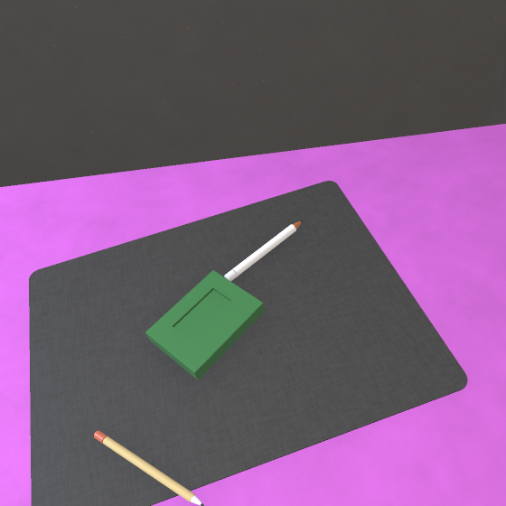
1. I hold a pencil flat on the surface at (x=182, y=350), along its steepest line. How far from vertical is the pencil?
90°
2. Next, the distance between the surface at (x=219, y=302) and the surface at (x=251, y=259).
0.071 m
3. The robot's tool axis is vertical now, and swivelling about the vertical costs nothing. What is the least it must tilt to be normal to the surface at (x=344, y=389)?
0°
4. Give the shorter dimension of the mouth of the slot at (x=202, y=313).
0.029 m
